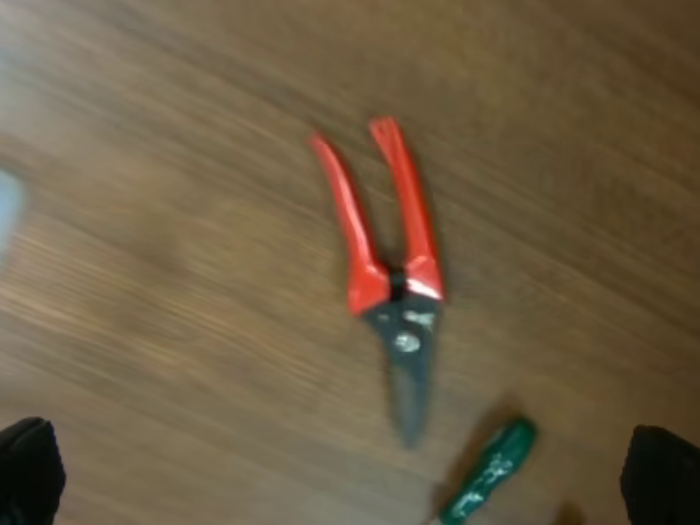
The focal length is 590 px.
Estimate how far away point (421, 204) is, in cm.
30.7
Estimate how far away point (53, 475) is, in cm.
9.4
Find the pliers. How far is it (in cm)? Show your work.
Location: (392, 294)
Opposite edges: (349, 293), (439, 272)
Size in the image = sqrt((439 - 349)**2 + (293 - 272)**2) = 92 px
Real size ~ 4.8 cm
Depth = focal length * real size / size in the image = 590 * 4.8 / 92 = 30.8 cm
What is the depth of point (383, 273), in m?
0.304
